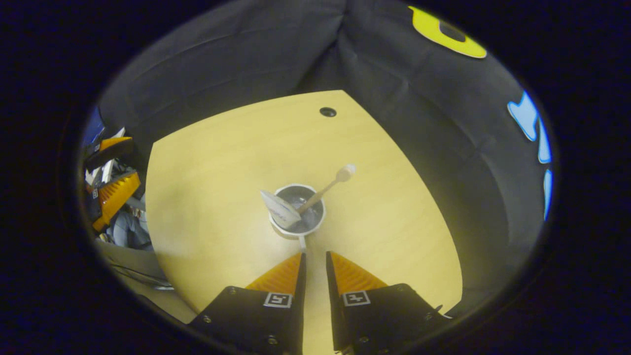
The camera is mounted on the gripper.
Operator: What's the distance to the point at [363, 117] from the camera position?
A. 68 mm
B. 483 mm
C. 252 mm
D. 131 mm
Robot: B
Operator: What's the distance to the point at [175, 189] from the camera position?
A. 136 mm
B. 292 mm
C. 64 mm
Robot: B
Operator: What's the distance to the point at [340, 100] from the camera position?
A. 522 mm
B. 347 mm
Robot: A
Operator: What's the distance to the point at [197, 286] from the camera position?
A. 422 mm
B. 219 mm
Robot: B
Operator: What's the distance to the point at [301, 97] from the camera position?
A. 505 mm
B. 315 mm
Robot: A
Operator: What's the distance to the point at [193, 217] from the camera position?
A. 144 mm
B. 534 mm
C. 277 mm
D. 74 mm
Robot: C
